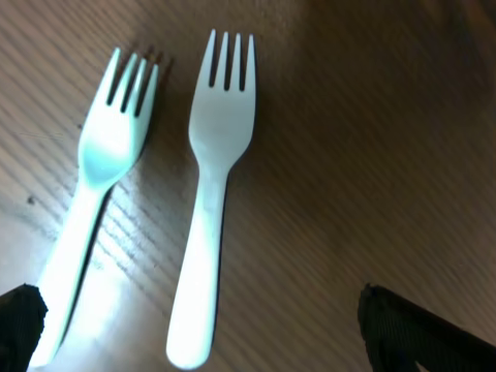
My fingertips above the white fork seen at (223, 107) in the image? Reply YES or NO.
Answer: NO.
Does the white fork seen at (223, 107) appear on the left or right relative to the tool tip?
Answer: Right.
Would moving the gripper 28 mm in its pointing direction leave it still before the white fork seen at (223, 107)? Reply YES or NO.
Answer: YES.
